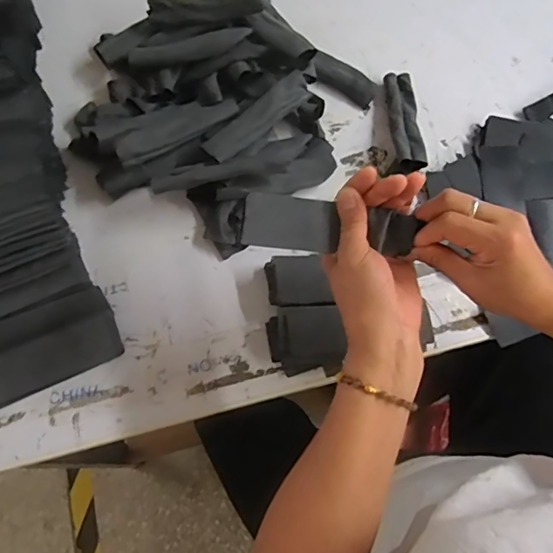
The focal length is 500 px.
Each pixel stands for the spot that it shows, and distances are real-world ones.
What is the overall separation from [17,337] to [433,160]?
523 mm

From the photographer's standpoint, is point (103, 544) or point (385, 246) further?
point (103, 544)

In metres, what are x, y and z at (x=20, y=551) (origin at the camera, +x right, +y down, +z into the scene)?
(-0.607, 0.653, 1.197)

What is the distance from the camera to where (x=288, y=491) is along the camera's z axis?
36.1 cm

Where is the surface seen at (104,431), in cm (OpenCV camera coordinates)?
(-17.6, 15.9, 51.7)

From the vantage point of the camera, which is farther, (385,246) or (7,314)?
(7,314)

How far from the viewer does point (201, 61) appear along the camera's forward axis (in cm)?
63.3

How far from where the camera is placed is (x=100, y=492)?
1.205 metres

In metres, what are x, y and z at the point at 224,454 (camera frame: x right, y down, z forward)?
(-0.075, 0.255, 0.724)

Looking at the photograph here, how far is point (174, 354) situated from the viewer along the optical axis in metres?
0.544

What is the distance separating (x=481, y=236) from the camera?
1.182 ft

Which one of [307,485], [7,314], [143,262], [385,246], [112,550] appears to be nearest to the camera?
[307,485]

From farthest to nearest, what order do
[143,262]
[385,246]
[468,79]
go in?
[468,79] → [143,262] → [385,246]

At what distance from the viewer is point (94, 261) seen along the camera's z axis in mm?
581

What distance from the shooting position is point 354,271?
374 mm

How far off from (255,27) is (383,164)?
22.8 centimetres

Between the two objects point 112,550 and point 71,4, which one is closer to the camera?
point 71,4

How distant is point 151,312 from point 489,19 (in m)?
0.613

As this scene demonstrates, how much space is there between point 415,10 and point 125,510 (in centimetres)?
118.1

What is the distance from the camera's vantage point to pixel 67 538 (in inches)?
46.05

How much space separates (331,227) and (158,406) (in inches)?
10.59

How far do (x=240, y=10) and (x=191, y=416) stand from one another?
1.565 feet

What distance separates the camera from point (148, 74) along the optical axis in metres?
0.641
